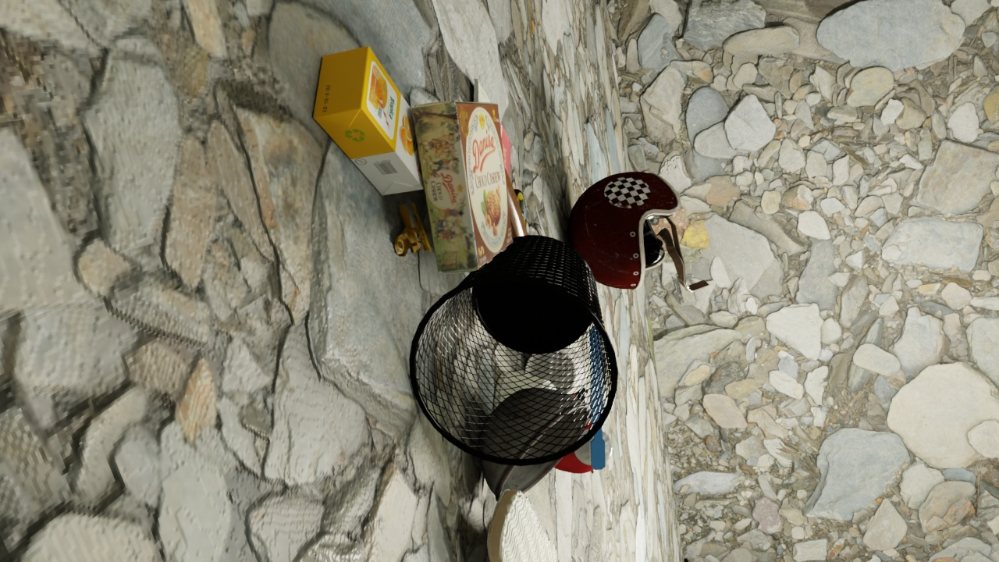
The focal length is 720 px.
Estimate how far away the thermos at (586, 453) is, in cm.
95.5
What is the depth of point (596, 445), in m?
1.07
